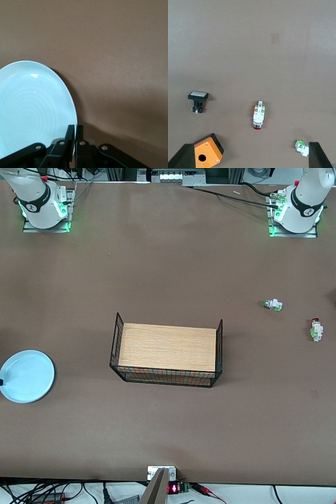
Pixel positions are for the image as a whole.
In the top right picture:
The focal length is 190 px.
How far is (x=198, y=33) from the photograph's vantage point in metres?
0.57

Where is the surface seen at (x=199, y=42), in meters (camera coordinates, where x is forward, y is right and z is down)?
(0.575, -0.154, -0.124)

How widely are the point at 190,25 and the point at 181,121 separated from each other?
0.966 feet

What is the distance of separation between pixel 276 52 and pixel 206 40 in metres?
0.21

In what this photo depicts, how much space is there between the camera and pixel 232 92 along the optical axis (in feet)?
1.95

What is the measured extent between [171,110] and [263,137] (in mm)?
298

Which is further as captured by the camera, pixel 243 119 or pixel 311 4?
pixel 243 119

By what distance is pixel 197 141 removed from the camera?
62.6 cm

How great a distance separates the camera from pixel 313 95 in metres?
0.58

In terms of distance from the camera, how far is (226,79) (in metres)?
0.59

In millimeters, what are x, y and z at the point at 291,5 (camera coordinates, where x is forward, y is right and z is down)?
(543, 116, -229)

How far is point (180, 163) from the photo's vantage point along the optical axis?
0.426ft

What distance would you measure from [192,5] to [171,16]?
6.9cm

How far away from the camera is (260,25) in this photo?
0.56m

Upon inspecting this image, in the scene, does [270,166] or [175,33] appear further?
[270,166]

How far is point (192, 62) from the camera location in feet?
1.92

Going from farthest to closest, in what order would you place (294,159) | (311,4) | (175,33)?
1. (294,159)
2. (175,33)
3. (311,4)
